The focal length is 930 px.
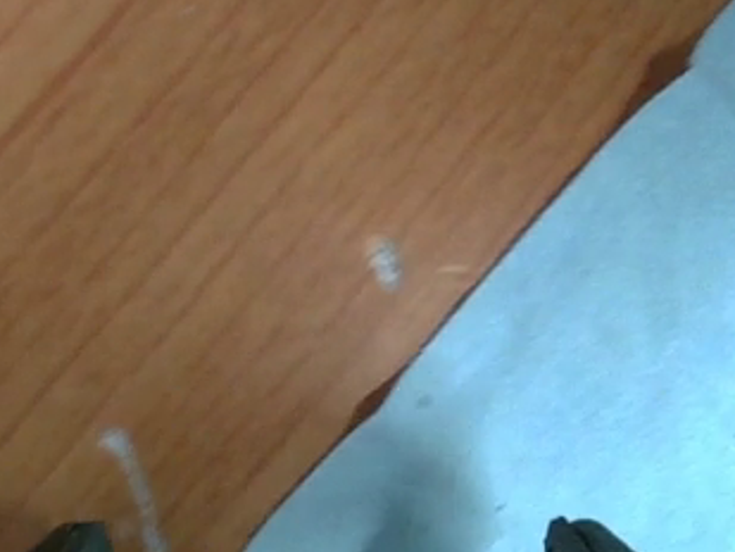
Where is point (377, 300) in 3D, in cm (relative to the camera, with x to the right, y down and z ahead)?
(0.1, 0.3, 10.6)

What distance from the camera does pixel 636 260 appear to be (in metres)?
0.116

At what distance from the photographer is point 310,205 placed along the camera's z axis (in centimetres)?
10.4

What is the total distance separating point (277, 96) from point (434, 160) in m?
0.020

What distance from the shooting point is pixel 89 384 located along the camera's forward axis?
9.7 cm

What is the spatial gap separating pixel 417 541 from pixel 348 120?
0.049m

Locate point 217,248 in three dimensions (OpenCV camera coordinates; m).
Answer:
(-0.016, -0.003, 0.101)

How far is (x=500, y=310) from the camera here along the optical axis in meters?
0.111

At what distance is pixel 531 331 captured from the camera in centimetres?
11.2

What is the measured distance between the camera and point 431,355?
0.108 m

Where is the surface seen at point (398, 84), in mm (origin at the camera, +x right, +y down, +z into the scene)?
(3, -22, 106)

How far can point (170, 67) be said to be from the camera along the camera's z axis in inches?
3.89

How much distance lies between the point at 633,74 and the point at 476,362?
40 mm

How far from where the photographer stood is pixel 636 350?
0.116m

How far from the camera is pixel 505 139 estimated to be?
11.0 centimetres

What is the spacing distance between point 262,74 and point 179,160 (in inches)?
0.52

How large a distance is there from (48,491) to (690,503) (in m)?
0.077
